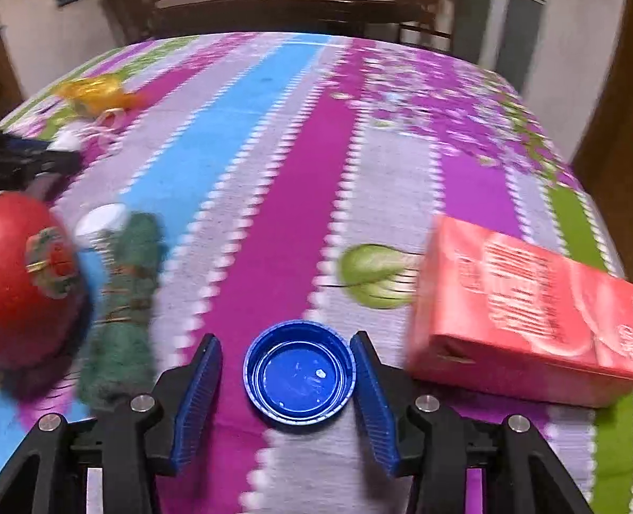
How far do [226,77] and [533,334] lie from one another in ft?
1.136

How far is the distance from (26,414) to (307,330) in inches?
5.34

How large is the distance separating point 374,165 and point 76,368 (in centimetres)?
20.2

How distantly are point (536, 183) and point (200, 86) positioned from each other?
0.323 metres

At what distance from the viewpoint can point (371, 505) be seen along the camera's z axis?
88 mm

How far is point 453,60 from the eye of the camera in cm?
41.6

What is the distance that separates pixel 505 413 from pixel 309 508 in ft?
0.280

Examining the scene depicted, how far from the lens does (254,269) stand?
0.148m

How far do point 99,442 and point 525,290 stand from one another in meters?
0.139

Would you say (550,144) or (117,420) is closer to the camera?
(117,420)

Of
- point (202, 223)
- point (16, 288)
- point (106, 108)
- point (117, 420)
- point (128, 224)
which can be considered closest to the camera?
point (117, 420)

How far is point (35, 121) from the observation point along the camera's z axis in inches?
10.71

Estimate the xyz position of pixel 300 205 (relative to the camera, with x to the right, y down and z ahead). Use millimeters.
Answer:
(-9, -28, 176)

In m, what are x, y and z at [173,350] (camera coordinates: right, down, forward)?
(-0.058, 0.038, 0.120)

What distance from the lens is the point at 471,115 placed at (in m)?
0.274

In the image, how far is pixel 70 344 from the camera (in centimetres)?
11.5

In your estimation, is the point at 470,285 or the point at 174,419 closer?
the point at 174,419

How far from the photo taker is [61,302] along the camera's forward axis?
0.100 meters

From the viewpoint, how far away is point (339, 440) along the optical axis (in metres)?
0.103

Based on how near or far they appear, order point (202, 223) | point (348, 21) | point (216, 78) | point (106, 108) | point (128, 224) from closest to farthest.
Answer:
point (128, 224) < point (202, 223) < point (106, 108) < point (216, 78) < point (348, 21)

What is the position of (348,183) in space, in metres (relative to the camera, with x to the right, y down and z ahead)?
(0.019, -0.044, 0.190)

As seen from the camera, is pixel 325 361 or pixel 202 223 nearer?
pixel 325 361

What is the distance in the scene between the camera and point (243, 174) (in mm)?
192
